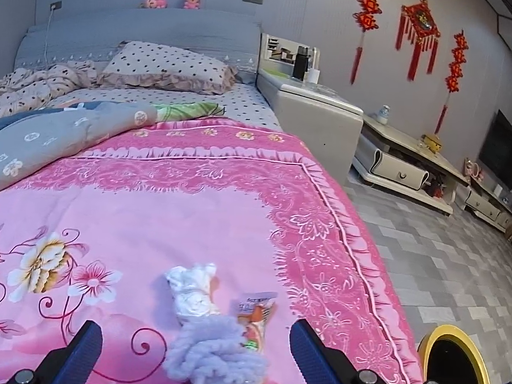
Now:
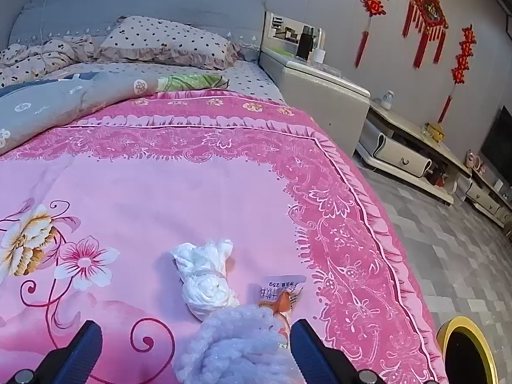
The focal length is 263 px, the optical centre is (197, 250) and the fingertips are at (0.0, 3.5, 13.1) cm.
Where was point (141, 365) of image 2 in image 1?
[139, 365]
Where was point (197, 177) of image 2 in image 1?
[190, 207]
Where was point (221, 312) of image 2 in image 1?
[195, 319]
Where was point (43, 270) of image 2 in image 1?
[58, 288]
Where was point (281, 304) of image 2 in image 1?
[254, 316]
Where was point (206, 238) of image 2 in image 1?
[194, 261]
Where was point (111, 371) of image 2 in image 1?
[114, 370]
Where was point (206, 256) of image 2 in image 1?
[193, 277]
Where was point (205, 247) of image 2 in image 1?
[192, 270]
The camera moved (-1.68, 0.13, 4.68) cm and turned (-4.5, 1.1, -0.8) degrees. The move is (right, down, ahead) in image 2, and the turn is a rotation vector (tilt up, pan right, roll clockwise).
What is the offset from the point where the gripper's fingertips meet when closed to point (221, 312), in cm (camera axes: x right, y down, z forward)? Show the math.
In image 1: (195, 319)
Lens distortion: small
With the camera's turn undone = (195, 319) rotated by (4.5, -1.1, 0.8) degrees = (189, 297)
Disparity in x = 189 - 221 = -32 px
Pixels from centre = 189 - 197 = -8 px
Depth = (focal length * move right - pixels from centre * move ahead) / disparity = (263 * (-1.68) - (-8) * 4.68) / (-32) = (-441.84 - (-37.44)) / (-32) = -404.4 / (-32) = 12.6 cm
Right of the camera = (x - centre x) * depth / focal length = (221 - 197) * 12.6 / 263 = 1.1 cm
Down from the camera = (y - centre y) * depth / focal length = (312 - 250) * 12.6 / 263 = 3.0 cm
From the fingertips = (right, down, depth) - fingertips = (1.1, 3.0, 12.6) - (0.0, 3.5, 13.1) = (1.1, -0.5, -0.5) cm
Between the fingers? yes
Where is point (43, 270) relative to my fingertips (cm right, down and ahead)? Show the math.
In image 1: (58, 288)
Lens distortion: too large to triangulate
Estimated depth ≈ 21.8 cm
Right of the camera ≈ -14.6 cm
Down from the camera ≈ 1.9 cm
From the fingertips = (right, down, depth) - fingertips = (-14.6, 1.9, 21.8) - (0.0, 3.5, 13.1) = (-14.6, -1.6, 8.7) cm
Between the fingers? no
